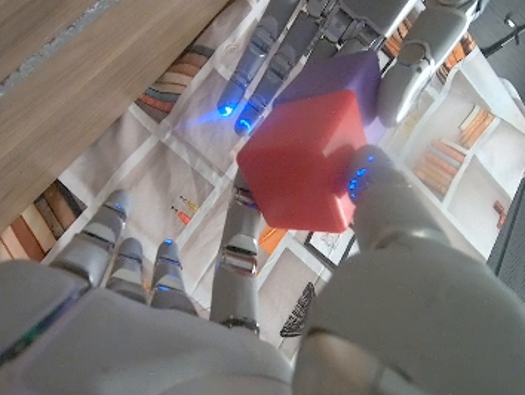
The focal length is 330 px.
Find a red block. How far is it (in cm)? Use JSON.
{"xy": [304, 162], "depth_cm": 13.4}
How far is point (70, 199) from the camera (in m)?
0.55
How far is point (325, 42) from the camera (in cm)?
23.4
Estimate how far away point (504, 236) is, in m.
1.59
